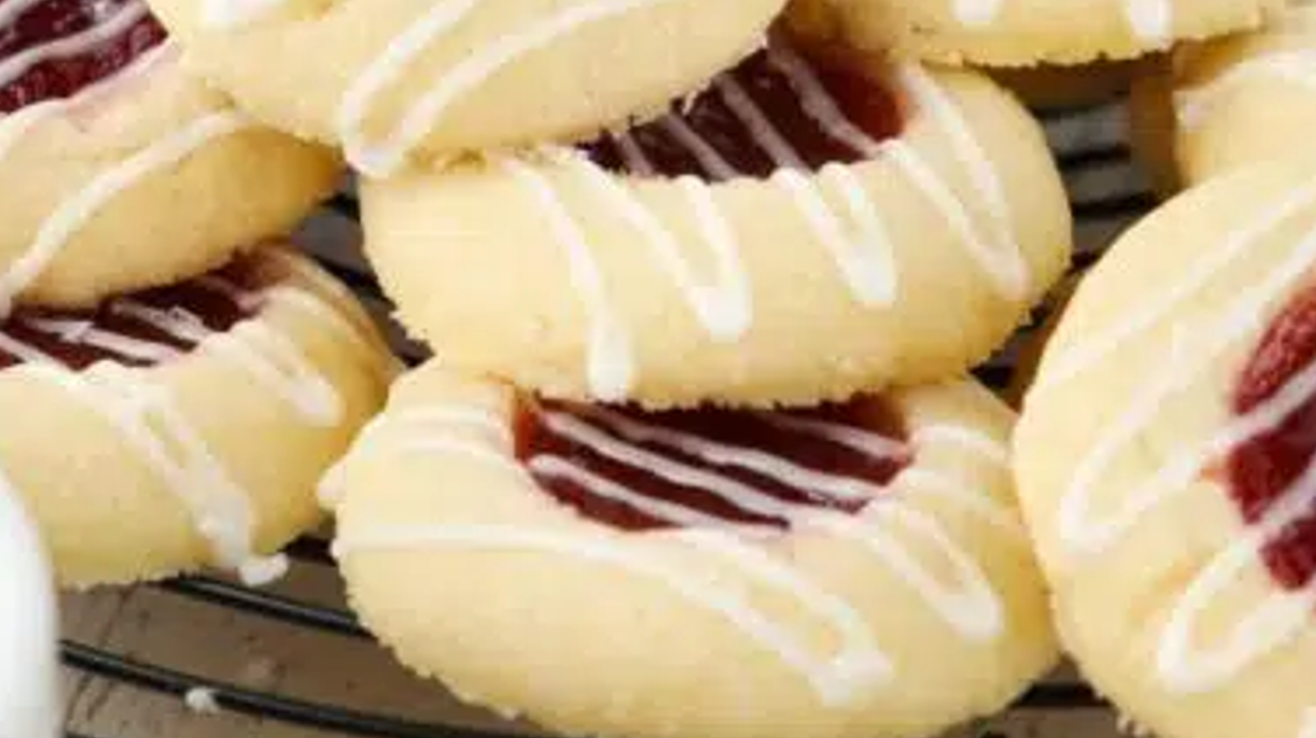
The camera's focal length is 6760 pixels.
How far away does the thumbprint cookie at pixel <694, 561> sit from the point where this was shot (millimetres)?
Roughly 500 millimetres from the viewpoint.
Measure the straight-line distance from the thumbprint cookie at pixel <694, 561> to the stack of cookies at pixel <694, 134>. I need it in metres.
It comes to 0.049 metres.
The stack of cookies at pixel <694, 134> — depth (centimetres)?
The stack of cookies at pixel <694, 134> sits about 53.6 centimetres away.
